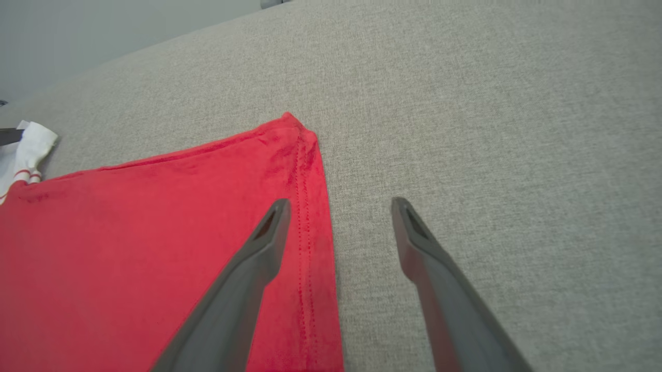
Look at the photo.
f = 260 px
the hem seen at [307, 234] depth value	6 in
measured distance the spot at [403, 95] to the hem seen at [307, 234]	4 in
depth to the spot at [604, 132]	5 in
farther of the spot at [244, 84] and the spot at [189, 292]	The spot at [244, 84]
